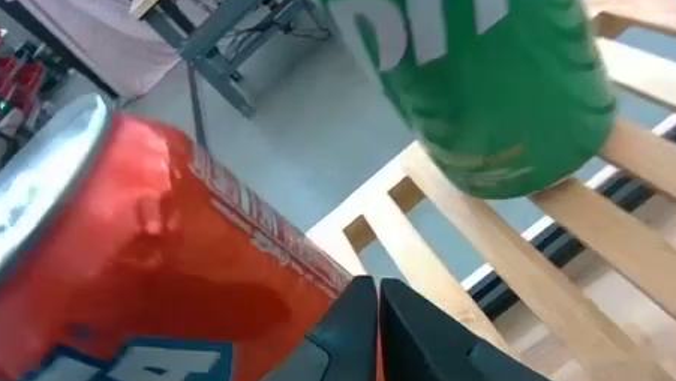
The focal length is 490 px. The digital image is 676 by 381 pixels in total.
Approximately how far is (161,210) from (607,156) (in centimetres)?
14.6

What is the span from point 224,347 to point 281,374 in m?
0.048

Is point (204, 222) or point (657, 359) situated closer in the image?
point (204, 222)

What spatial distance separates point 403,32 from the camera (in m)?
0.125

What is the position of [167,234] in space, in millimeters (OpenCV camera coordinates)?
(-34, 9, 96)

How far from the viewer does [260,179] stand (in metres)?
2.365

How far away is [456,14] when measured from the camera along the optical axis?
12.0 centimetres

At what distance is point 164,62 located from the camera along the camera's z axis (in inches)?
170.08

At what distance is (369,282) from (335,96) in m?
2.342

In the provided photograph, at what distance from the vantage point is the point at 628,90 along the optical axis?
0.590 feet

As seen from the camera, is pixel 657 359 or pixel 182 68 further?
pixel 182 68

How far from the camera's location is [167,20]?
2.593 meters

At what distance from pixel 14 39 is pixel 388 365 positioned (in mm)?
5109

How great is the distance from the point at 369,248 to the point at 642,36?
0.467 ft

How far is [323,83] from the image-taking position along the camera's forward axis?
2.555 meters

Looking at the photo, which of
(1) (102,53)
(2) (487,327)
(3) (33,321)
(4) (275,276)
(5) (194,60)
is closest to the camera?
(3) (33,321)

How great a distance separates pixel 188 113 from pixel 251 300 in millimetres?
3597

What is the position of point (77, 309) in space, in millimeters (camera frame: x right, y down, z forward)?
(-50, 23, 90)

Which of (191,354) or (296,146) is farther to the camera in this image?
(296,146)

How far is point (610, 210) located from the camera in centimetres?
15.5

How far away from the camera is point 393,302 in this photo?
89 millimetres

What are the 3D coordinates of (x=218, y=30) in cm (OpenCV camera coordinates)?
(-63.0, -83.4, 257.1)

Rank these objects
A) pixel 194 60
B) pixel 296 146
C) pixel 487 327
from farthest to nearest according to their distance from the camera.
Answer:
pixel 194 60 → pixel 296 146 → pixel 487 327
